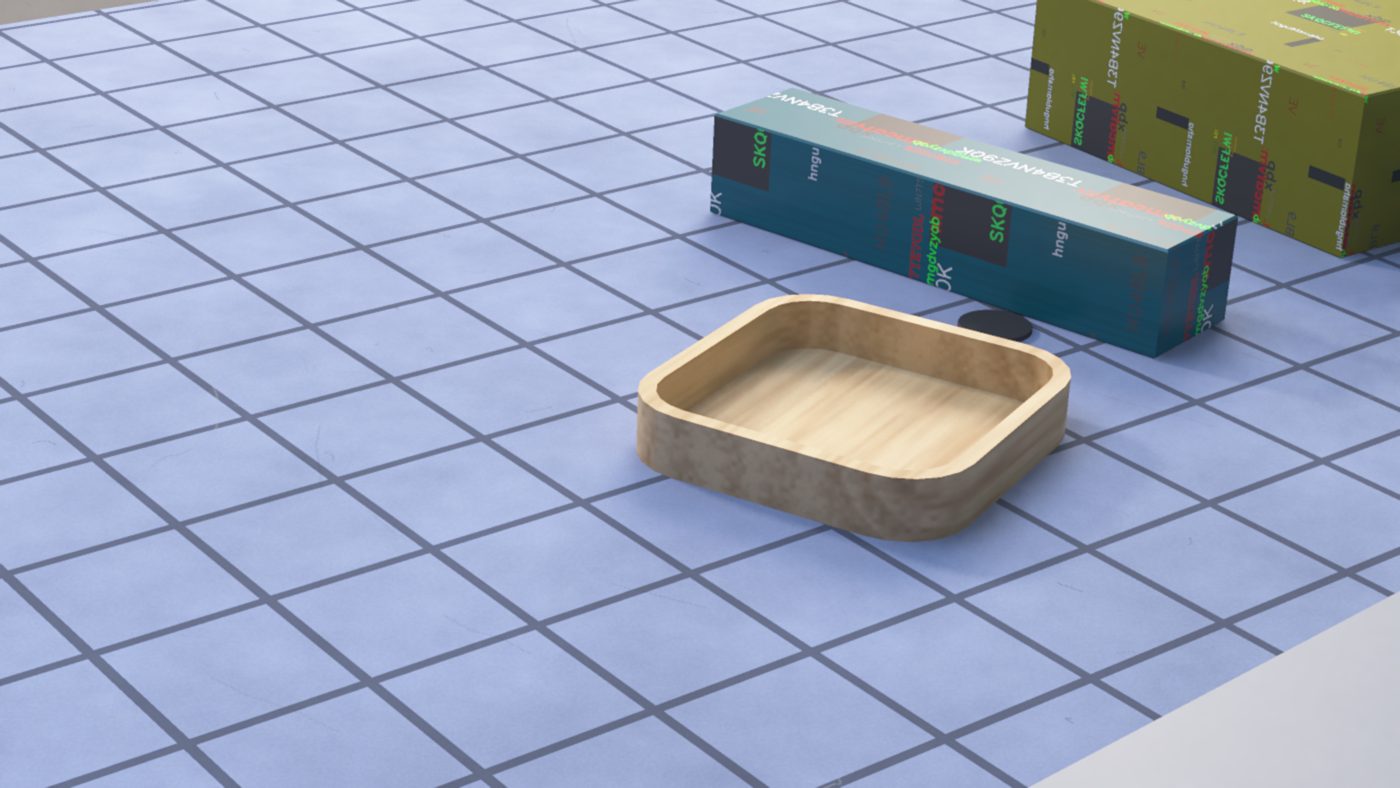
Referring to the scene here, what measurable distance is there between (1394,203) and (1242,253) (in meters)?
0.059

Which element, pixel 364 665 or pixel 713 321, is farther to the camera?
pixel 713 321

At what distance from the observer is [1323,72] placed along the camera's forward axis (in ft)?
3.020

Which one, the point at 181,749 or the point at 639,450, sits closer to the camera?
the point at 181,749

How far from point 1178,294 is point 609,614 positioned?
256 mm

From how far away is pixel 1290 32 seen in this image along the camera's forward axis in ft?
3.166

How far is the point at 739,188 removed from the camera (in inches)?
36.50

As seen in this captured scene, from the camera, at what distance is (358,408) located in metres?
0.778

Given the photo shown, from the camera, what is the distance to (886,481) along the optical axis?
70.7 centimetres

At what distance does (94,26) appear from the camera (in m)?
1.118

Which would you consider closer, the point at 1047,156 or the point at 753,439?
the point at 753,439

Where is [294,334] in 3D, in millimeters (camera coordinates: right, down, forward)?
(-129, -19, 826)

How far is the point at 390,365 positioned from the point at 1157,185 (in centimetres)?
33.1

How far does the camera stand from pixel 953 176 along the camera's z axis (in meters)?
0.874

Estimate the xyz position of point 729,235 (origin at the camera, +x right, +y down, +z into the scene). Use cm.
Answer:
(1.0, -5.6, 92.1)

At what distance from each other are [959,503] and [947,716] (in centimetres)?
9.8

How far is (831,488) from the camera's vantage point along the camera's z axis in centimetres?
71.6

